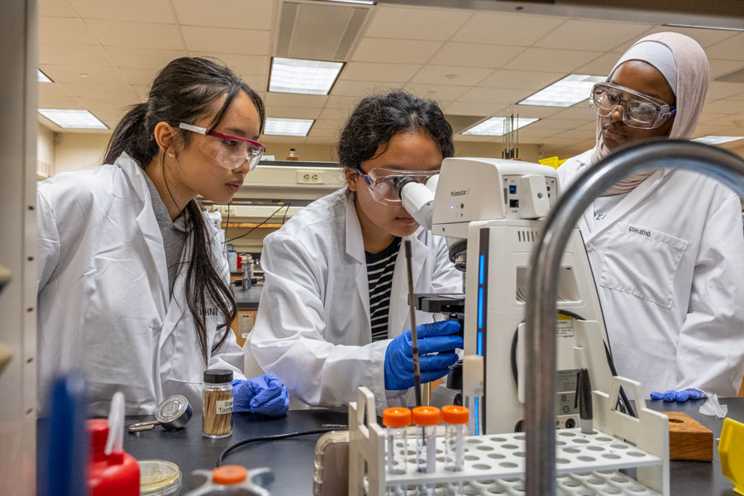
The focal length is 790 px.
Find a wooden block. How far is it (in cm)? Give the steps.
Pixel: (689, 438)
Edge pixels: (665, 412), (708, 460)
Apparent size = √((708 − 665)² + (460 − 412)²) = 64 px
Actual size ≈ 8.3 cm
Depth = focal length × actual size ÷ apparent size = 790 × 8.3 ÷ 64 = 102.5 cm
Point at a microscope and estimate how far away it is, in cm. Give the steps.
Pixel: (499, 287)
Edge pixels: (474, 158), (556, 426)
Apparent size = √((556 − 474)² + (426 − 158)²) = 280 px
Actual size ≈ 35.5 cm
Depth = focal length × actual size ÷ apparent size = 790 × 35.5 ÷ 280 = 100.2 cm
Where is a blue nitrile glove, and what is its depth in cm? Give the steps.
Pixel: (426, 360)
Edge pixels: (385, 379), (459, 329)
Apparent size = √((459 − 385)² + (379 − 329)²) = 89 px
Actual size ≈ 13.1 cm
Depth = focal length × actual size ÷ apparent size = 790 × 13.1 ÷ 89 = 116.3 cm
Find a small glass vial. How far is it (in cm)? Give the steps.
Pixel: (217, 403)
Edge pixels: (217, 436), (218, 369)
Apparent size = √((218 − 217)² + (436 − 369)²) = 67 px
Actual size ≈ 9.3 cm
Depth = focal length × actual size ÷ apparent size = 790 × 9.3 ÷ 67 = 109.7 cm
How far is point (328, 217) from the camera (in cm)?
158.2
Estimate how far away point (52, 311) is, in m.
1.38
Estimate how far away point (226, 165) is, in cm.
153.1
